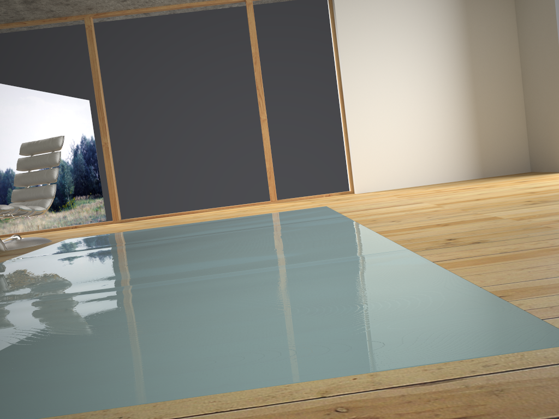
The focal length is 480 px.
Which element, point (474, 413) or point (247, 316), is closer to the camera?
point (474, 413)

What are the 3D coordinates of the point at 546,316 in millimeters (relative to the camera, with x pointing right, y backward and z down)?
(599, -1084, 273)

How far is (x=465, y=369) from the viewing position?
876 millimetres

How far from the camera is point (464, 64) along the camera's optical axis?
5671mm

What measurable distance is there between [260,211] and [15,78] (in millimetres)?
3330

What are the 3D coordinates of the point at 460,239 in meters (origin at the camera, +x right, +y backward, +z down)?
(0.79, -2.11, 0.19)

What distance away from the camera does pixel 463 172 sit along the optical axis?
5732 millimetres

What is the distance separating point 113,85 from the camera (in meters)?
5.67

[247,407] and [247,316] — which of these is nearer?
[247,407]

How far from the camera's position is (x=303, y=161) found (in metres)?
5.80

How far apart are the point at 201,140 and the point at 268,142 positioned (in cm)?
80

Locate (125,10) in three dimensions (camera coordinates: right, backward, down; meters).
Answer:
(-1.78, -5.62, -2.14)

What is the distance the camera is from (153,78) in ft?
18.7

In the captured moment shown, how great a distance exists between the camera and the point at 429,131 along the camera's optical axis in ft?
18.7

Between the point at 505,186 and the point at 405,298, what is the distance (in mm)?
3390

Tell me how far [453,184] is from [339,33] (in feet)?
7.07

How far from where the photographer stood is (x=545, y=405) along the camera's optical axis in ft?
2.39

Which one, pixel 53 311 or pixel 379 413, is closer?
pixel 379 413

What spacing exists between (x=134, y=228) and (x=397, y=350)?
13.2ft

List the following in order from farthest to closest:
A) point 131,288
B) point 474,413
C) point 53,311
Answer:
point 131,288 → point 53,311 → point 474,413

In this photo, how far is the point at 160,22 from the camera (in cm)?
566

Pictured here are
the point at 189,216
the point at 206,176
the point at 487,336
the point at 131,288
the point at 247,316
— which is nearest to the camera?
the point at 487,336

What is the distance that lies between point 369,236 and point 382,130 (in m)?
3.41
